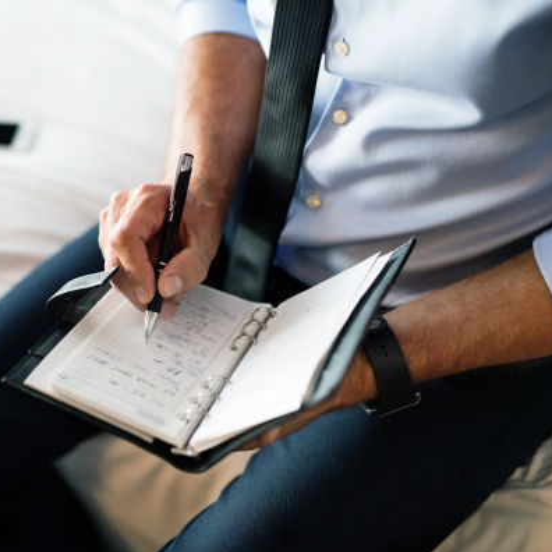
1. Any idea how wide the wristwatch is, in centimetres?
2.2 cm
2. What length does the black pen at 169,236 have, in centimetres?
13.2 cm
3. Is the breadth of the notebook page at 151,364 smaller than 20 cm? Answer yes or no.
Yes
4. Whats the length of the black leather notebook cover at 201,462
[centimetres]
21.6 cm
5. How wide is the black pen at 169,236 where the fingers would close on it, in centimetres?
0.9 cm
